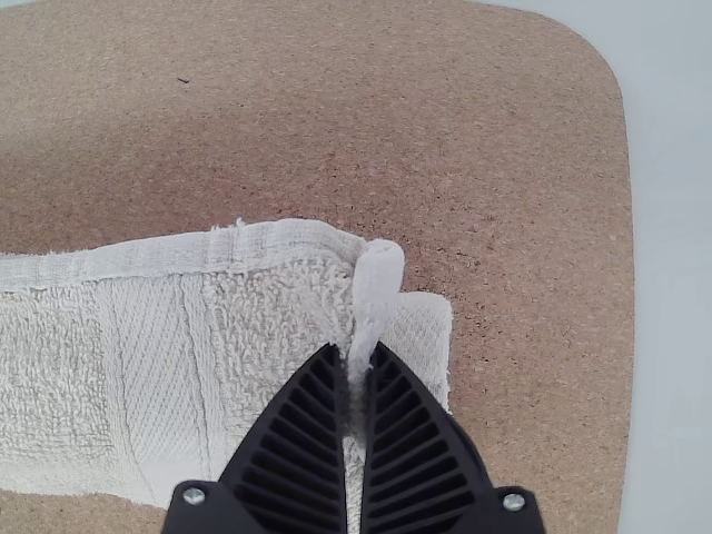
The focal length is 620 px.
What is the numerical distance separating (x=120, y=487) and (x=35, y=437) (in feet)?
0.117

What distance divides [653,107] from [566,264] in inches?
3.77

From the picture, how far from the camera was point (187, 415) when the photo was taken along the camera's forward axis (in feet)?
0.584

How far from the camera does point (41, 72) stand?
230mm

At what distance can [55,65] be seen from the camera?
230mm

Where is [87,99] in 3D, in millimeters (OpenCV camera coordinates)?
(-117, -77, 225)

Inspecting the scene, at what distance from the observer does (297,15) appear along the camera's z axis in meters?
0.234

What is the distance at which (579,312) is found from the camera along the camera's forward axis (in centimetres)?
20.3

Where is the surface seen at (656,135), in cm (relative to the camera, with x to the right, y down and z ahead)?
(12.7, -6.3, 23.0)

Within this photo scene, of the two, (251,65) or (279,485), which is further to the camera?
(251,65)

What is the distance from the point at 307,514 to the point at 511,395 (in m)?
0.114

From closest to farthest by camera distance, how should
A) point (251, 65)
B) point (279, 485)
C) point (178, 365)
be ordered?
point (279, 485)
point (178, 365)
point (251, 65)

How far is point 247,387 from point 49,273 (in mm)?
82

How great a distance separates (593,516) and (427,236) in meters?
0.116

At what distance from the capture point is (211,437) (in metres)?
0.177

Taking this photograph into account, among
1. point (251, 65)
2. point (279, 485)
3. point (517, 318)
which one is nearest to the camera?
point (279, 485)

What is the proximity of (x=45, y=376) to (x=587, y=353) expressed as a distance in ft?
0.615

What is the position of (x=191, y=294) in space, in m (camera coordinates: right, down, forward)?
(-0.053, 0.004, 0.183)

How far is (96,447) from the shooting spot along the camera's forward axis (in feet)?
0.587

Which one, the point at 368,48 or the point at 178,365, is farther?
the point at 368,48

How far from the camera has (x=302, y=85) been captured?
8.86 inches

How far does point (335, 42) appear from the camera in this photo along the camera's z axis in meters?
0.230

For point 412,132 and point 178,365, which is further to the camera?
point 412,132
